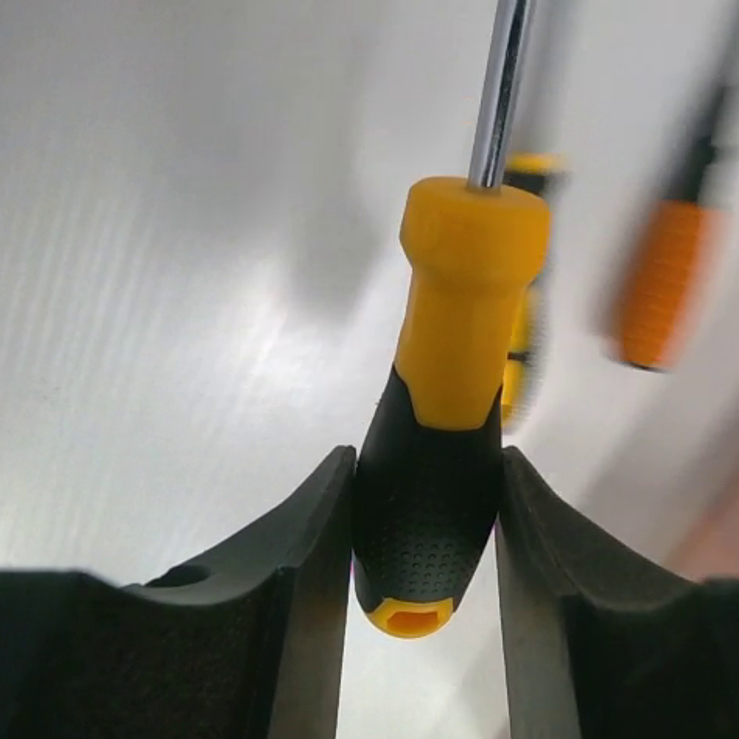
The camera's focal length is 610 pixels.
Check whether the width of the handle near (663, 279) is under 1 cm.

No

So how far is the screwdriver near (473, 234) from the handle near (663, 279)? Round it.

15 cm

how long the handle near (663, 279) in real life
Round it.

6 cm

